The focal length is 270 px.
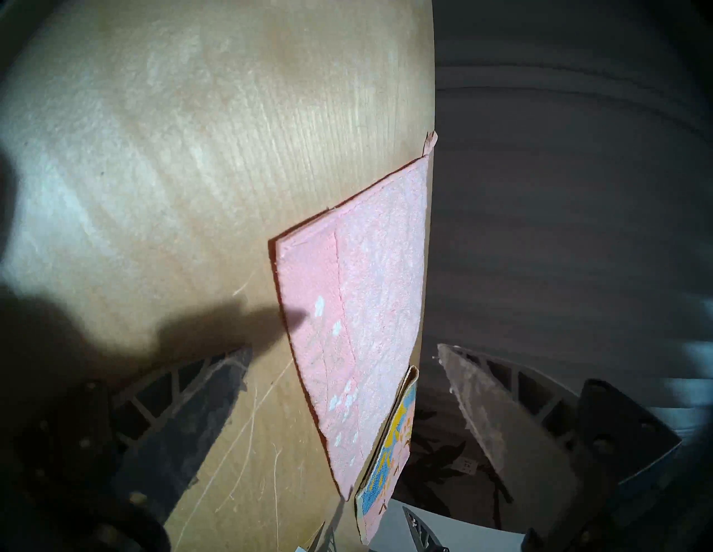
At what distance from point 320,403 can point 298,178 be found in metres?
0.153

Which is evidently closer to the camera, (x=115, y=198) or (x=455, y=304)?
(x=115, y=198)

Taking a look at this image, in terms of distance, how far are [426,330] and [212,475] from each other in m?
1.262

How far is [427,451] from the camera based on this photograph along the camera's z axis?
129.8 cm

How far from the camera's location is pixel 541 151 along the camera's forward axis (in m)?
0.793

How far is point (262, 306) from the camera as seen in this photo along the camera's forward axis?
5.01 inches

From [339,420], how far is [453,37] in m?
1.054

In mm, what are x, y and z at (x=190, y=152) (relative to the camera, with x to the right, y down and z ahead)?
(-53, -40, 83)

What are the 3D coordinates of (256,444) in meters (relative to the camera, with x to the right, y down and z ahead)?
(-0.052, 0.092, 0.137)

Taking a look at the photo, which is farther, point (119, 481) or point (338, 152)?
point (338, 152)

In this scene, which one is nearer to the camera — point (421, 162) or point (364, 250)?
point (364, 250)

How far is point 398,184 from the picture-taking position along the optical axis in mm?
268

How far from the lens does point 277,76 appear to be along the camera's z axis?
0.109m

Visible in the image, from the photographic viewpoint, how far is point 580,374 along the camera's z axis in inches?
41.15

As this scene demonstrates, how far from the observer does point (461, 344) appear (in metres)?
1.230

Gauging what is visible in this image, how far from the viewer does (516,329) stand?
42.99 inches

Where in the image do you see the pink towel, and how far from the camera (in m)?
(367, 308), 0.245 m

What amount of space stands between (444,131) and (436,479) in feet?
5.192
